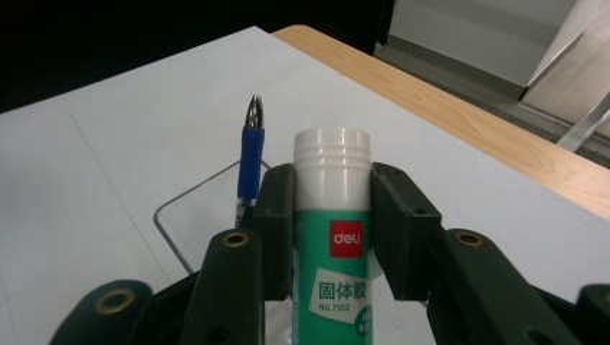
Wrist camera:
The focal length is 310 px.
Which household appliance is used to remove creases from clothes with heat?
An iron
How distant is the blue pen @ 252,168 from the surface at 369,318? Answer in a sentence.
The blue pen @ 252,168 lies at a distance from the surface at 369,318 of about 10.3 centimeters.
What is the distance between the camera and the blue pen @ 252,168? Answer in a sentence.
The distance from the camera to the blue pen @ 252,168 is 16.2 centimeters.
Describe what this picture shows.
A dark gripper holds a green and white deli glue stick over a white-covered table, with a blue pen standing behind it near a clear plastic item.
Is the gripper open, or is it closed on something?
The gripper is closed on an object held between its jaws.
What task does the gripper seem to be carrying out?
It seems to be picking up or placing a glue stick.
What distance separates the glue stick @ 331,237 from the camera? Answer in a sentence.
Looking through the camera, the glue stick @ 331,237 is about 7.7 centimeters away.
